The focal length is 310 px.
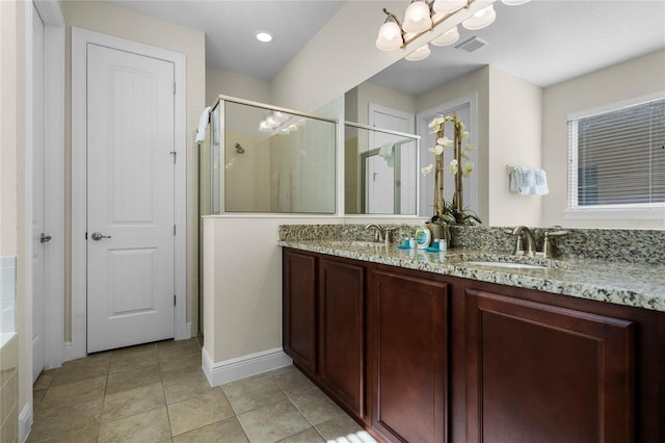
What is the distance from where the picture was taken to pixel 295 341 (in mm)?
2053

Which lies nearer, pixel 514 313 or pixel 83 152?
pixel 514 313

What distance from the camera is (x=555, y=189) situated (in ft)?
4.05

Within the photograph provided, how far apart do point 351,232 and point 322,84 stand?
1.38 metres

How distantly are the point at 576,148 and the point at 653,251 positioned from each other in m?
0.43

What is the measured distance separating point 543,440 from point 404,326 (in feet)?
1.68

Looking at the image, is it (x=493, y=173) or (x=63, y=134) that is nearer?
(x=493, y=173)

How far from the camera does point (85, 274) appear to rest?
7.91ft

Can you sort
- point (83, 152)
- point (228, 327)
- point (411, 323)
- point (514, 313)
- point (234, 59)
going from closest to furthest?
1. point (514, 313)
2. point (411, 323)
3. point (228, 327)
4. point (83, 152)
5. point (234, 59)

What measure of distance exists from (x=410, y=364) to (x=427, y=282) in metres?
0.34

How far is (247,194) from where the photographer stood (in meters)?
2.28

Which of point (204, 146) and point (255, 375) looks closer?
point (255, 375)

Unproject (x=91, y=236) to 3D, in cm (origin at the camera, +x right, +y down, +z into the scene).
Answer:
(-191, 12, 244)

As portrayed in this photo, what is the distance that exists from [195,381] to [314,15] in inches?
116

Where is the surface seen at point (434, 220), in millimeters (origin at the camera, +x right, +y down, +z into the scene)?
(566, -3, 1701)

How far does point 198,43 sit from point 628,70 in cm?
312

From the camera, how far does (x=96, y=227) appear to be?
2455 mm

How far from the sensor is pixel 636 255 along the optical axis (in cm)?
105

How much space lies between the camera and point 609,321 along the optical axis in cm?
68

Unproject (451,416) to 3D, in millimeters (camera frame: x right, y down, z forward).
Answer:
(393, 644, 1017)

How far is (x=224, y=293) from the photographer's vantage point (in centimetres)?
202

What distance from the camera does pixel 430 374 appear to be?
1.08 metres

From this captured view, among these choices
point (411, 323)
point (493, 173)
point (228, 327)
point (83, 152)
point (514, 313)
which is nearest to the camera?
point (514, 313)
